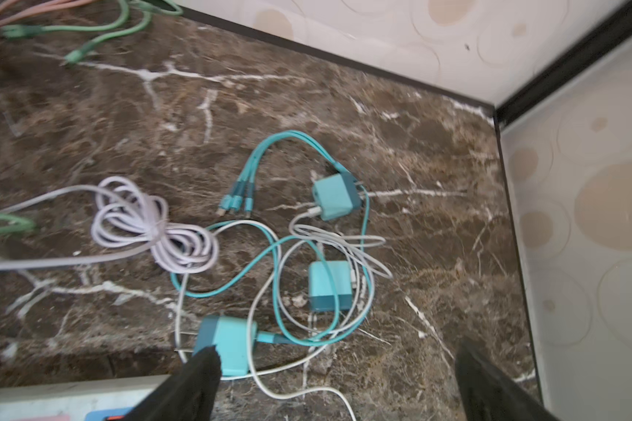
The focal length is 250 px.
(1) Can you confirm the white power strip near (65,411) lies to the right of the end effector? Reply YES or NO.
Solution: NO
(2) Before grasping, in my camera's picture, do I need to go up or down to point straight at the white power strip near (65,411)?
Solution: down
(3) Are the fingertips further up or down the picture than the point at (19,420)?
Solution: up
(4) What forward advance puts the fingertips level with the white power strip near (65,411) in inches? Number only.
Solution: 1.2
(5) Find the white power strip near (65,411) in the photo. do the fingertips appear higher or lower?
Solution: higher
